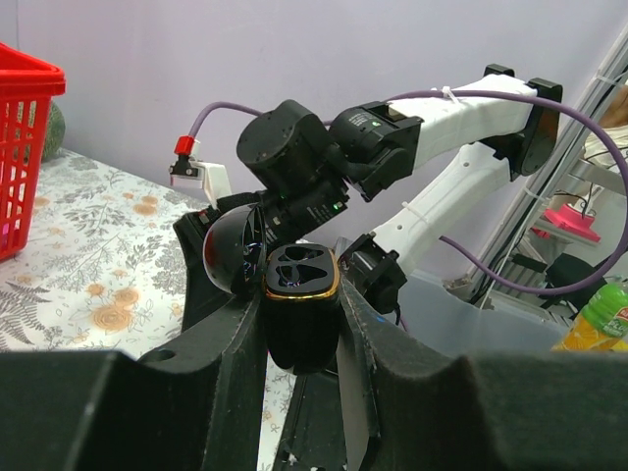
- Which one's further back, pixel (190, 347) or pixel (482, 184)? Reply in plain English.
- When pixel (190, 347) and pixel (482, 184) are compared by camera distance, the farther is pixel (482, 184).
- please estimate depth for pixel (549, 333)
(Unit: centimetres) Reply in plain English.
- Relative to the camera, pixel (549, 333) sits at a depth of 78.2 cm.
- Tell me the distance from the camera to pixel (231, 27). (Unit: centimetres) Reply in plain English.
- Relative to the camera, pixel (231, 27) sits at a depth of 68.6 cm.
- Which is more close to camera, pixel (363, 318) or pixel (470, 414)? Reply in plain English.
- For pixel (363, 318) versus pixel (470, 414), closer to the camera is pixel (470, 414).
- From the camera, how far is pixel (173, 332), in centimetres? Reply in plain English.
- The photo places pixel (173, 332) at a depth of 47.3 cm.
